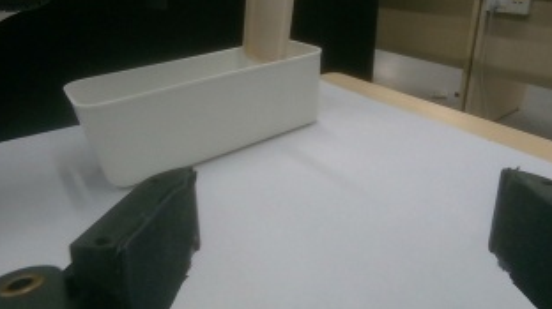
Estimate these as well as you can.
What's the depth of the bin at pixel (200, 110) in this frame in cm? No need to be exact. Answer in a sentence.

I'd estimate 40 centimetres.

What's the biggest dimension of the bin at pixel (200, 110) in cm? No need to be exact. Answer in a sentence.

It comes to about 26 centimetres.

